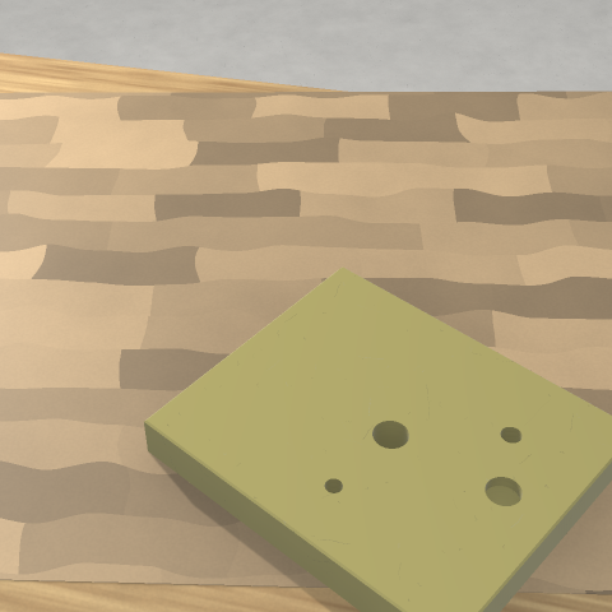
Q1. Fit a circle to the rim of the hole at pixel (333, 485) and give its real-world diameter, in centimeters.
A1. 0.4

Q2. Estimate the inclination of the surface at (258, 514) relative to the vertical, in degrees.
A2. 1

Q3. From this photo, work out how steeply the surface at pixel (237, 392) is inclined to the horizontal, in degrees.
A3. 0

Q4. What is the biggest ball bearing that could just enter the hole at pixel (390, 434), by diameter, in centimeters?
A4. 0.9

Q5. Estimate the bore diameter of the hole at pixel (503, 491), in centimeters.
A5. 0.8

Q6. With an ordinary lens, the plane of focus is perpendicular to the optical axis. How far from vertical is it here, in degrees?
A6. 43

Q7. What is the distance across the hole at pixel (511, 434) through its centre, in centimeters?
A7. 0.5

